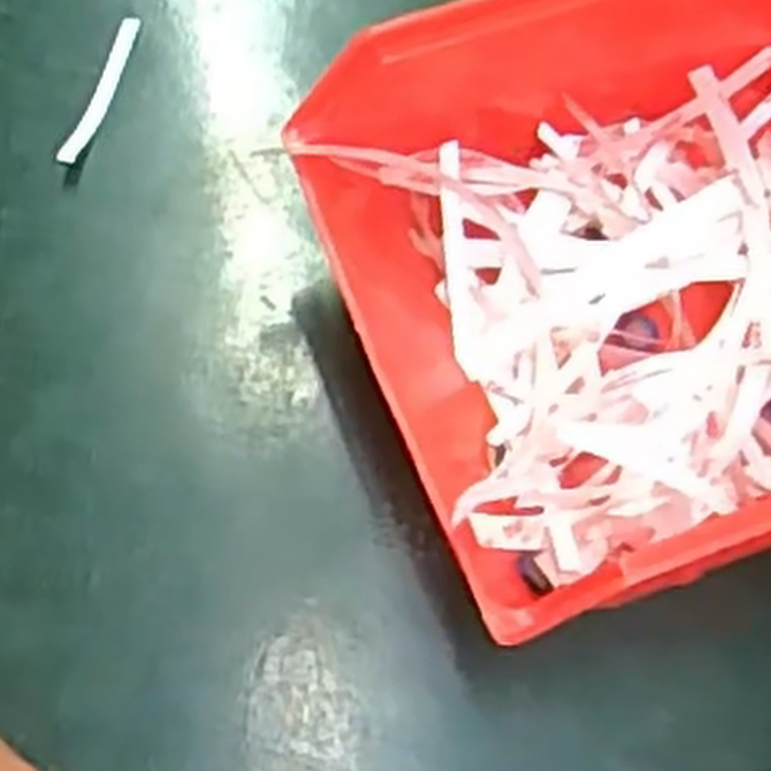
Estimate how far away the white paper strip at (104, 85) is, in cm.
32.3
